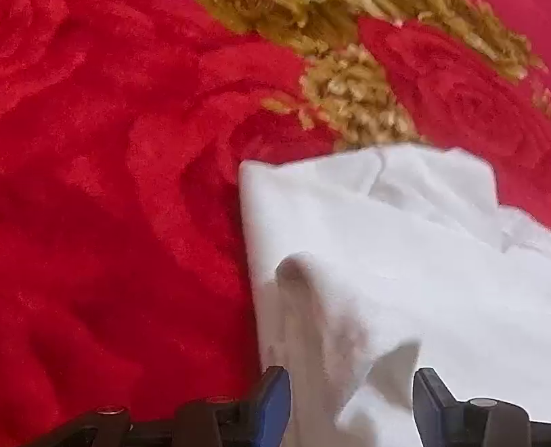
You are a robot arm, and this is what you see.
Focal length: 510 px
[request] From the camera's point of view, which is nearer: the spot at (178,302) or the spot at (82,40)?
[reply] the spot at (178,302)
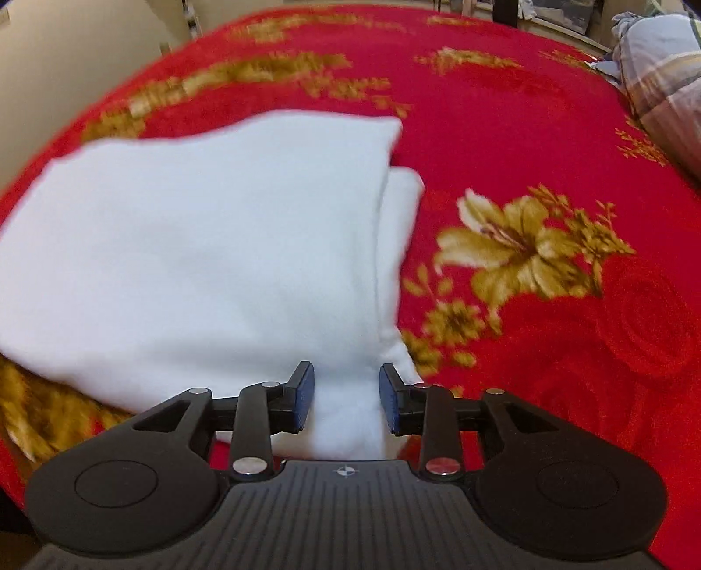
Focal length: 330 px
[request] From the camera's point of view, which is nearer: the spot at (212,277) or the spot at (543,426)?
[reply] the spot at (543,426)
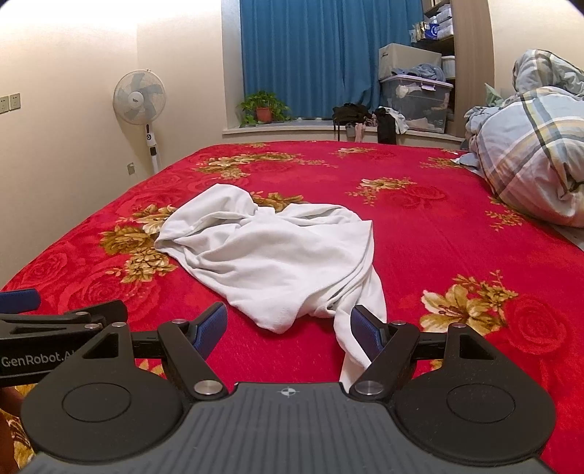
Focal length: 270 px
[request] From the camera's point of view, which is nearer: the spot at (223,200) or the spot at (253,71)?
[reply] the spot at (223,200)
